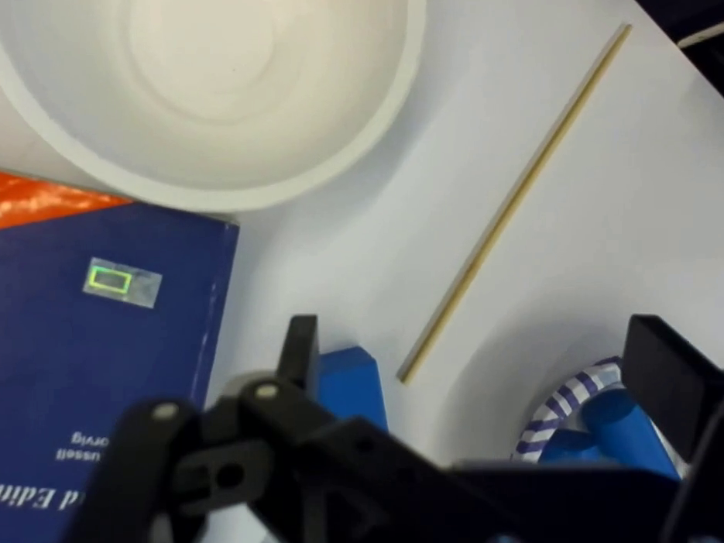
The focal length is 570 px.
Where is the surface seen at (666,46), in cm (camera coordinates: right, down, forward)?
(16.7, -12.3, 31.2)

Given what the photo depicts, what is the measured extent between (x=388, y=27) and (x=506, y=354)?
0.177 metres

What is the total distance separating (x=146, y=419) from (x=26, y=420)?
140mm

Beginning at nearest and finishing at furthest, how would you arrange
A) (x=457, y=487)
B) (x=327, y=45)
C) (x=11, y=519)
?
1. (x=457, y=487)
2. (x=11, y=519)
3. (x=327, y=45)

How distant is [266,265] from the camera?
0.276 m

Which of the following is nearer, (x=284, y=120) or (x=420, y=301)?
(x=284, y=120)

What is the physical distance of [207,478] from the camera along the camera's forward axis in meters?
0.112

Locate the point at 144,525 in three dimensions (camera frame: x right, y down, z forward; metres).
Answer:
(-0.031, 0.036, 0.081)

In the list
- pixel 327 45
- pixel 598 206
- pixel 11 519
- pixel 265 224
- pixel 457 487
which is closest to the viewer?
pixel 457 487

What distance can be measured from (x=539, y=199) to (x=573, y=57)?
77mm

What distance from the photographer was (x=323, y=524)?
9.9cm

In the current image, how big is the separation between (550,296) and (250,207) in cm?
18.0

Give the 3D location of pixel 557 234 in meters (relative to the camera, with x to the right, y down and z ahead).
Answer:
(0.106, -0.020, 0.308)

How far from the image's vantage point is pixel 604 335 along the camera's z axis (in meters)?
0.319

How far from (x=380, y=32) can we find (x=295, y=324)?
5.53 inches

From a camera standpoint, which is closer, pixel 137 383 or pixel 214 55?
pixel 137 383

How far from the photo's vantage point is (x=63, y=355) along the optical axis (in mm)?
214

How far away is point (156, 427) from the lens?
10.3 cm

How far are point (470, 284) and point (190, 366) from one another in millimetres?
148

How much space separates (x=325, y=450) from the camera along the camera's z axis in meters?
0.090

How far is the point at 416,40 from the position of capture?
0.717 feet

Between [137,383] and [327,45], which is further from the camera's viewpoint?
[327,45]

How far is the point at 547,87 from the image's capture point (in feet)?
0.983
